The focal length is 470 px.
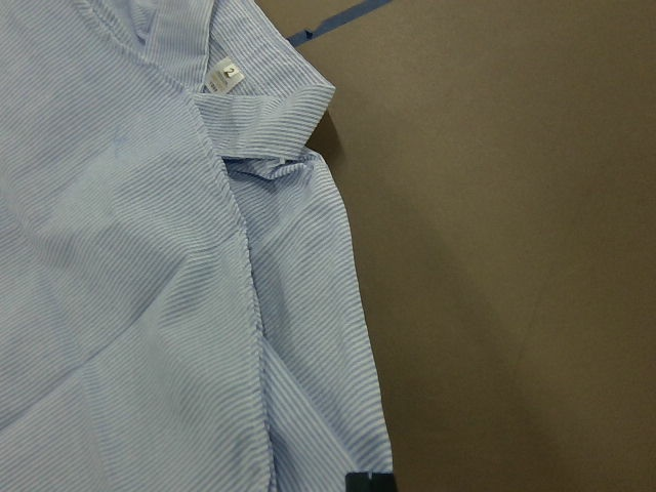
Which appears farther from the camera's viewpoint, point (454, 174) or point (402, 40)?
point (402, 40)

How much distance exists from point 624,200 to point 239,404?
0.708ft

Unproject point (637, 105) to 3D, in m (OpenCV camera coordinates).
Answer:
(0.167, -0.076, 0.256)

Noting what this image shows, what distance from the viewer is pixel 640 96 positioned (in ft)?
0.842

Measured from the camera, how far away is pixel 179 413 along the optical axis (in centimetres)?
23.0

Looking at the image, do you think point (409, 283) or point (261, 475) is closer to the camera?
point (261, 475)

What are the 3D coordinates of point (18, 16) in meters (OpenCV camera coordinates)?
(-0.223, -0.164, 0.339)

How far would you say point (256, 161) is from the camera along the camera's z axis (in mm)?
265

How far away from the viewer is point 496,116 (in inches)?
10.63

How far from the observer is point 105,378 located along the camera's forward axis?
0.256m

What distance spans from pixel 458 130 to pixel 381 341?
0.419 feet

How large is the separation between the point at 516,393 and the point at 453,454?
0.137 ft

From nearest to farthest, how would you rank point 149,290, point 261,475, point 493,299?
point 261,475 < point 493,299 < point 149,290

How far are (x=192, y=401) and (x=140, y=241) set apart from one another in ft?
0.316

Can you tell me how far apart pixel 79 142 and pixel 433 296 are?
0.235 m

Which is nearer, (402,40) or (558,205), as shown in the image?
(558,205)

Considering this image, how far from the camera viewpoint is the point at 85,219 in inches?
11.01

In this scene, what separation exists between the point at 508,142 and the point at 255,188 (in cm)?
14.4

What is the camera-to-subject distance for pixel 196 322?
0.806ft

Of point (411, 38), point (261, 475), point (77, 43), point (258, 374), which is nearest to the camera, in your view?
point (261, 475)

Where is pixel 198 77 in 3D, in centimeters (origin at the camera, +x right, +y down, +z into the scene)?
(-8.2, -10.5, 29.7)

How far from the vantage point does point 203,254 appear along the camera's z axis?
0.852ft

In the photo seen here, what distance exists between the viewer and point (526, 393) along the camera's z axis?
0.226 meters
